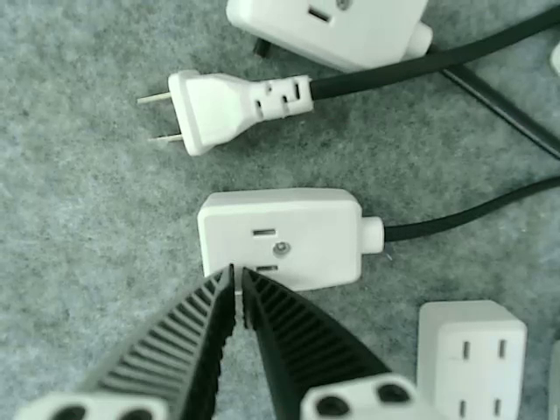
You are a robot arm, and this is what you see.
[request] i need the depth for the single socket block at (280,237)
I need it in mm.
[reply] Somewhere near 119 mm.
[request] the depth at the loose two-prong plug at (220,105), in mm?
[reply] Depth: 110 mm.
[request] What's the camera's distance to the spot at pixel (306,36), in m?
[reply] Approximately 0.101 m.
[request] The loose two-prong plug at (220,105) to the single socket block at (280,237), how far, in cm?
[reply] Straight line: 4.2 cm.
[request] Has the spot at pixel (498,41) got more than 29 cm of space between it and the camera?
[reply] No
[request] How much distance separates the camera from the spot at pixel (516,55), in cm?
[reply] I'd estimate 12.7 cm.
